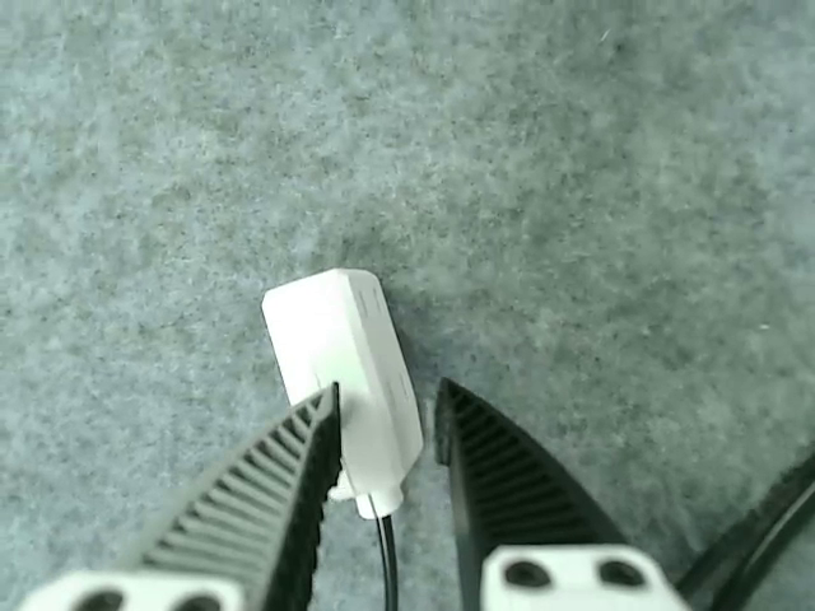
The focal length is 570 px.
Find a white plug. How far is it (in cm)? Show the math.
Pixel: (333, 334)
Edge pixels: (314, 275), (387, 514)
Size in pixels = sqrt((387 - 314)^2 + (514 - 275)^2) = 250 px
Physical size ≈ 5.9 cm
Distance = focal length * physical size / size in pixels = 570 * 5.9 / 250 = 13.5 cm
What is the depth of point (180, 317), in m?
0.153
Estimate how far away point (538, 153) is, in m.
0.150
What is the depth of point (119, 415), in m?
0.153
